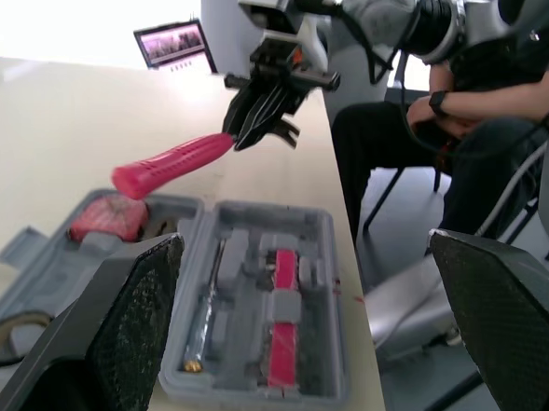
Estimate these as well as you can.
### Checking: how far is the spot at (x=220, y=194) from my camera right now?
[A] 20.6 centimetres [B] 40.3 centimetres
[B] 40.3 centimetres

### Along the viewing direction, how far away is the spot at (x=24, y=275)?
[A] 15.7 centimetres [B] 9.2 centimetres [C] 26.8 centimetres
[C] 26.8 centimetres

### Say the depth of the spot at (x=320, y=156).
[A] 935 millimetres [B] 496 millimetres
[B] 496 millimetres

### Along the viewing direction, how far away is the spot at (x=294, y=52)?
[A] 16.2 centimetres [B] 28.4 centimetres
[B] 28.4 centimetres

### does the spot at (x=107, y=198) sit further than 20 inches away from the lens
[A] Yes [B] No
[B] No

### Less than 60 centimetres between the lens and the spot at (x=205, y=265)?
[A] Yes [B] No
[A] Yes

